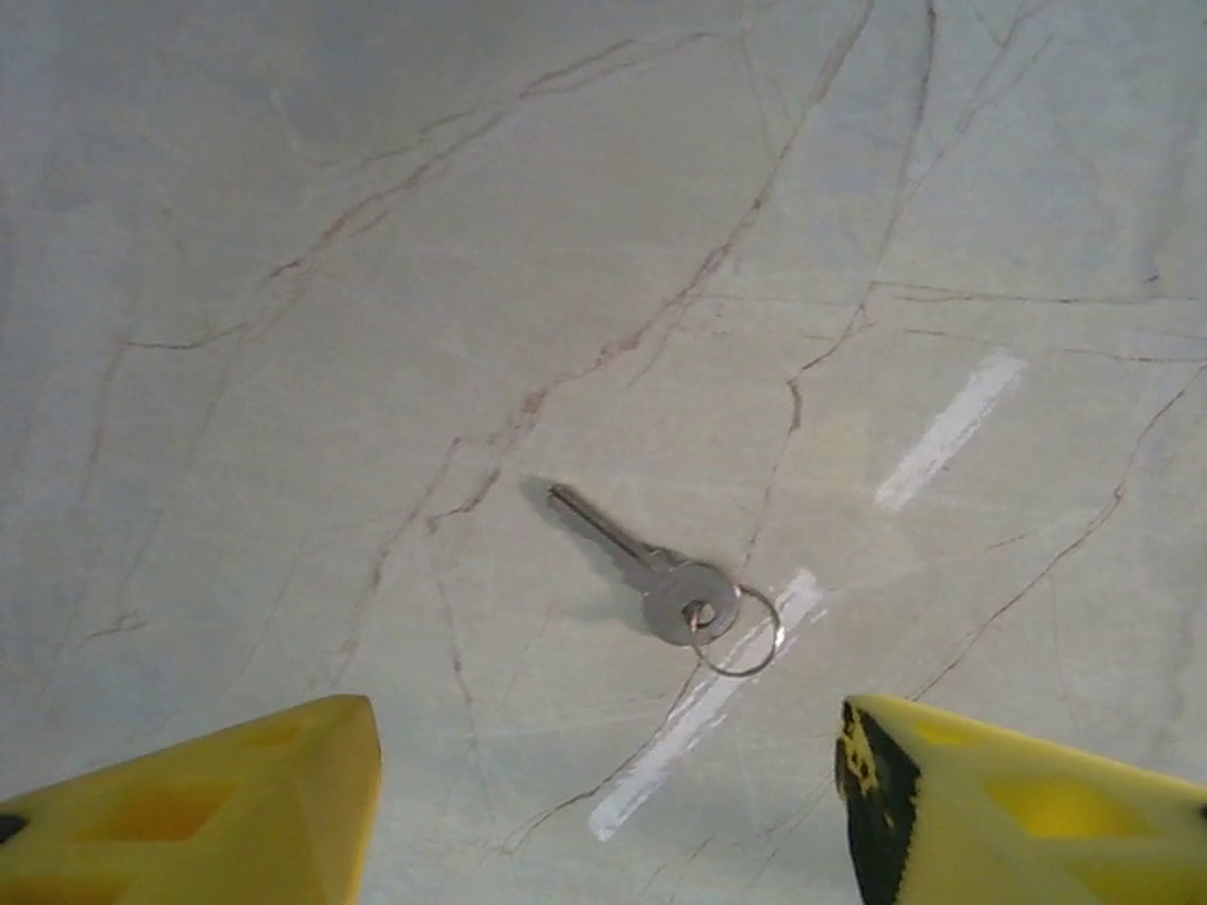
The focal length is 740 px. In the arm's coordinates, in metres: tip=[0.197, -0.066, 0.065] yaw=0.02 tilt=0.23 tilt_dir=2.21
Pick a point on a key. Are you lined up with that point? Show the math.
Key: at (681, 589)
Going straight down, the gripper lands at: (641, 559)
Error right in the picture ≈ 0.008 m
Error up in the picture ≈ -0.006 m
Picture right, in the arm's axes = (cos(yaw), sin(yaw)) = (cos(0.02), sin(0.02)) = (1.000, 0.020)
Picture up, in the arm's axes = (-sin(yaw), cos(yaw)) = (-0.020, 1.000)
Move = error right * picture right + error up * picture up = 0.008 * (1.000, 0.020) + (-0.006) * (-0.020, 1.000) = (0.008, -0.006) m
Goal = tip + move = (0.197, -0.066) + (0.008, -0.006) = (0.205, -0.072) m
Distance to move = sqrt(0.008^2 + (-0.006)^2) = 0.010 m
Lined up (within 0.02 m)? 0.010 < 0.02, so yes
